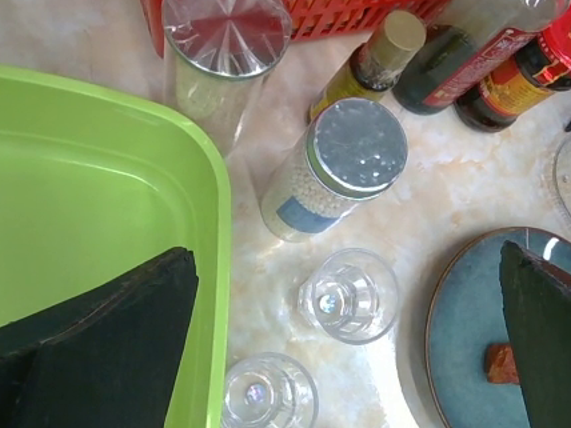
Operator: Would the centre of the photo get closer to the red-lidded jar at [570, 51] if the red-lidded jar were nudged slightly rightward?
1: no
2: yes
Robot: 1
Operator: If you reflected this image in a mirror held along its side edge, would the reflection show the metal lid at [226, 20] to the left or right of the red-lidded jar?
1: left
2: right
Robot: 2
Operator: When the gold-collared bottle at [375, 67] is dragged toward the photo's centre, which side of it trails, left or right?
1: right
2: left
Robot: 1
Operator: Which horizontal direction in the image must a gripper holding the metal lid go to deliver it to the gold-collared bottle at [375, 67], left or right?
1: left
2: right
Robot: 2
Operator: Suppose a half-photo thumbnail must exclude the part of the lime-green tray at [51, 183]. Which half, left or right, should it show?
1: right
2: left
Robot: 1
